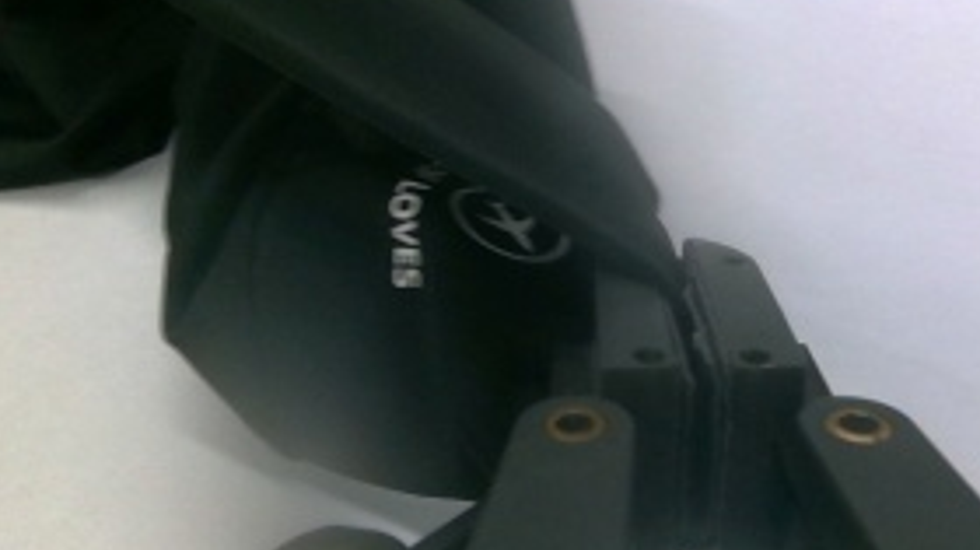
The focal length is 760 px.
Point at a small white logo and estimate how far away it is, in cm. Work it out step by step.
Location: (505, 229)
Edges: (453, 200), (554, 257)
Apparent span = √((554 − 453)² + (257 − 200)²) = 116 px
True span ≈ 1.8 cm
Distance = focal length × true span / apparent span = 760 × 1.8 / 116 = 11.8 cm
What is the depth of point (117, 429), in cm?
15.8
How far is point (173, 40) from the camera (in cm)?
23.0
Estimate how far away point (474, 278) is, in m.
0.11
